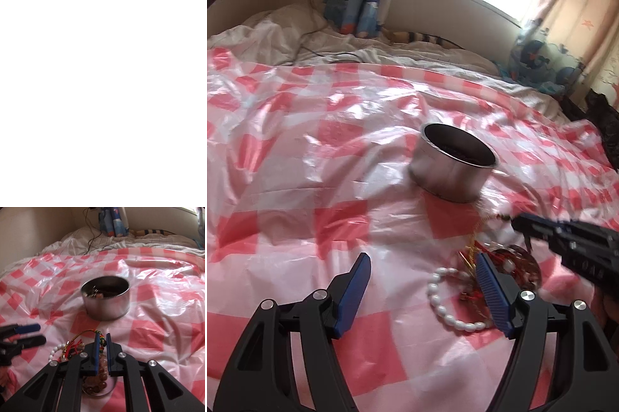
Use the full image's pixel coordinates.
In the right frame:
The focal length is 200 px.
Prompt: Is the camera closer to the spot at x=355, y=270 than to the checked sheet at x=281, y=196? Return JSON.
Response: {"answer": true}

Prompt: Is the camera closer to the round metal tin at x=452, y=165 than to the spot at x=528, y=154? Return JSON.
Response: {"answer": true}

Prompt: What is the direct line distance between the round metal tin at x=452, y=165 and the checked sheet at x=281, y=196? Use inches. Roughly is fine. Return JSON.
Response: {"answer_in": 6}

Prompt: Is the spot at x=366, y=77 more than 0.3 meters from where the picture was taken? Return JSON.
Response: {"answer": true}

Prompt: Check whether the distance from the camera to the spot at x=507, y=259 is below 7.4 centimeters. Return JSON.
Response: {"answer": false}

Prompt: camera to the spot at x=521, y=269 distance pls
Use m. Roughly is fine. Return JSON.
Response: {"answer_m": 0.16}

